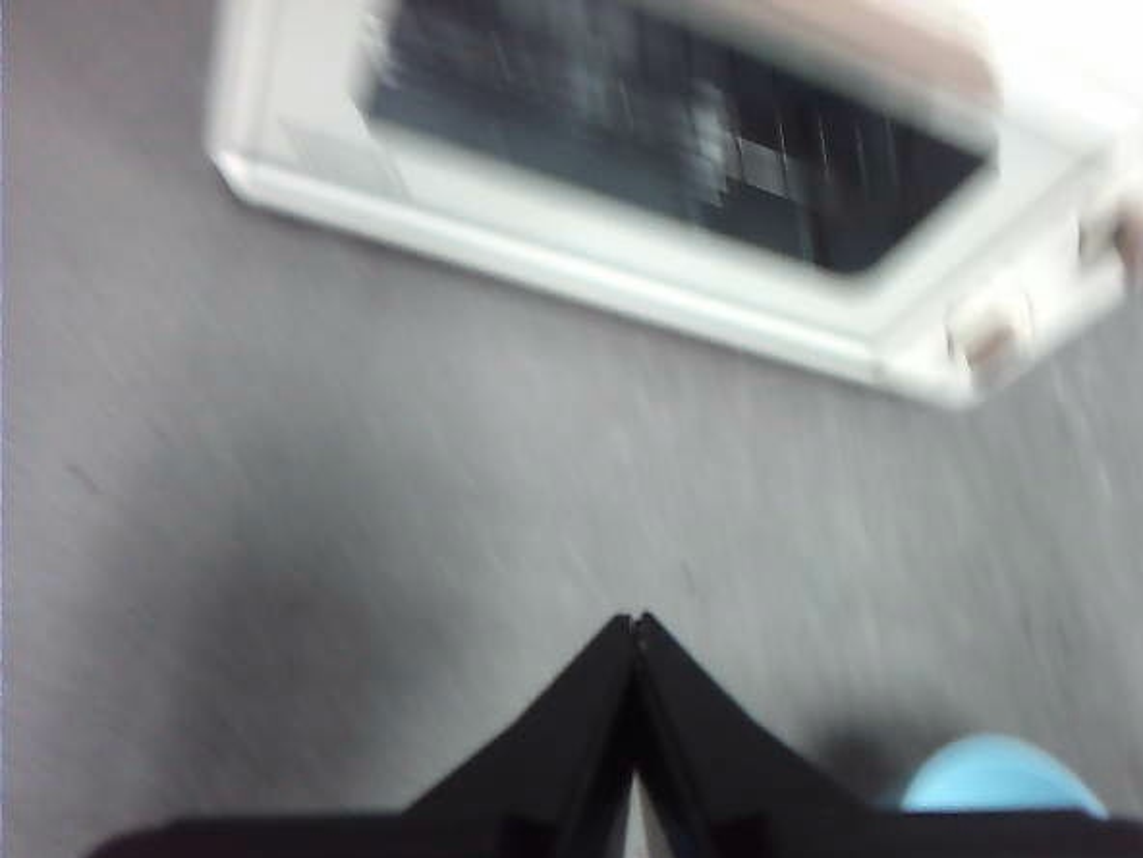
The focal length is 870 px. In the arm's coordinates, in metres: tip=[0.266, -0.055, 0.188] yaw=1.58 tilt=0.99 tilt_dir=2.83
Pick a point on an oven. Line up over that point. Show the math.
Oven: at (674, 172)
Spot straight below the gripper: (369, 856)
Gap right in the image ≈ 0.058 m
Gap up in the image ≈ 0.229 m
Image right, in the arm's axes = (cos(yaw), sin(yaw)) = (cos(1.58), sin(1.58)) = (-0.009, 1.000)
Image up, in the arm's axes = (-sin(yaw), cos(yaw)) = (-1.000, -0.009)
Move = gap right · image right + gap up · image up = 0.058 · (-0.009, 1.000) + 0.229 · (-1.000, -0.009) = (-0.230, 0.056) m
New position = tip + move = (0.266, -0.055) + (-0.230, 0.056) = (0.036, 0.001) m
Distance to move = √((-0.230)² + 0.056²) = 0.237 m
Already lined up (within 0.02 m)? 0.237 ≥ 0.02, so no
